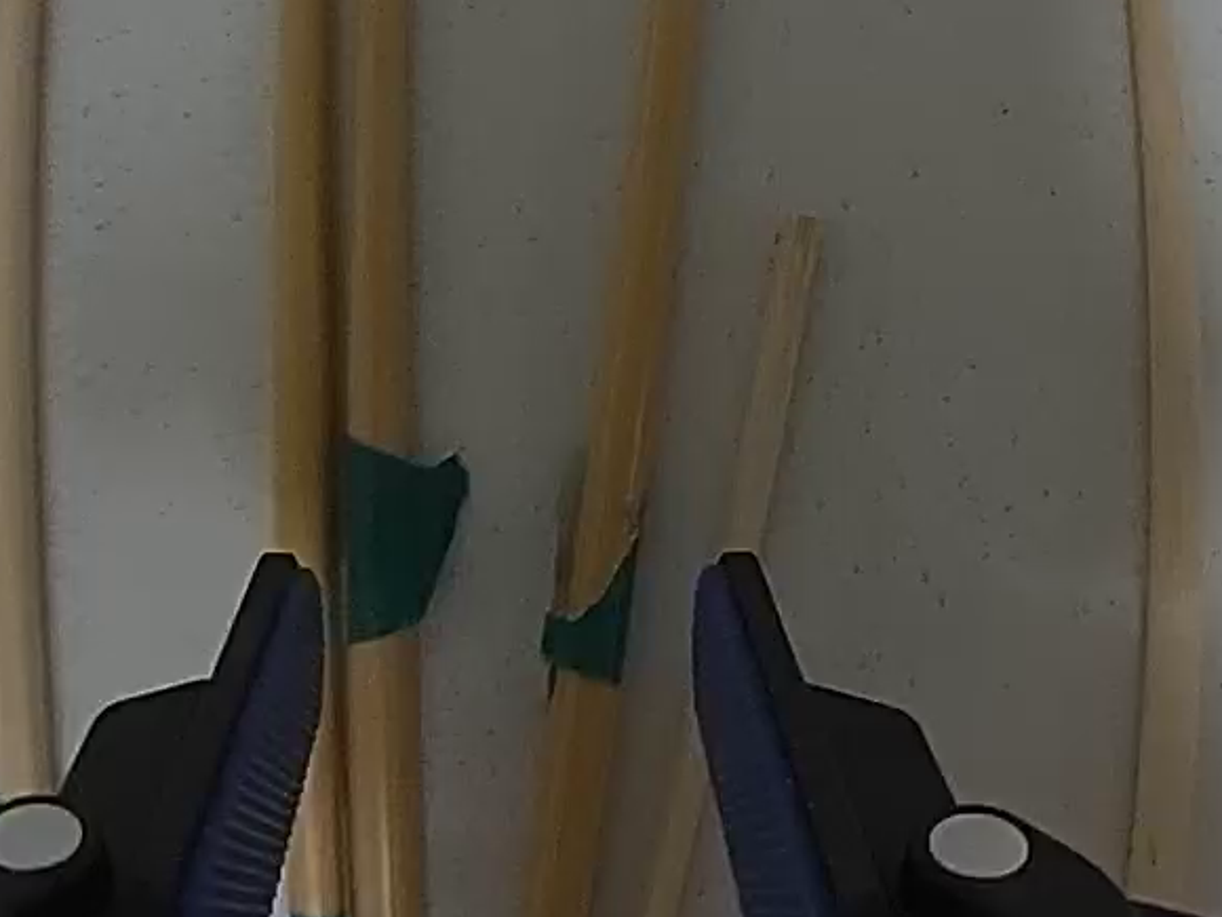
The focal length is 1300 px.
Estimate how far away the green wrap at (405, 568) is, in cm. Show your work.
True size ≈ 2.1 cm
Edge pixels: (405, 456), (405, 633)
Size in pixels = 633 - 456 = 177 px
Depth = focal length · true size / size in pixels = 1300 · 2.1 / 177 = 15.4 cm
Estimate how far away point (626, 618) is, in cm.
14.6
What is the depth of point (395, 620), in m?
0.15
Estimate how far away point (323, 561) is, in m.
0.15
